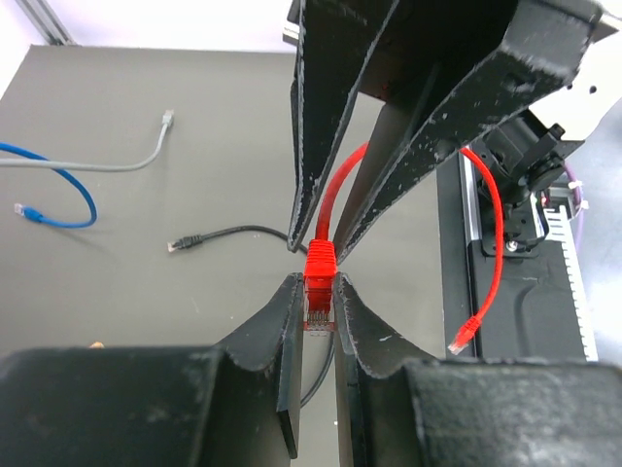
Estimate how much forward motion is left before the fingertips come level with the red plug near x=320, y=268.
0.6 centimetres
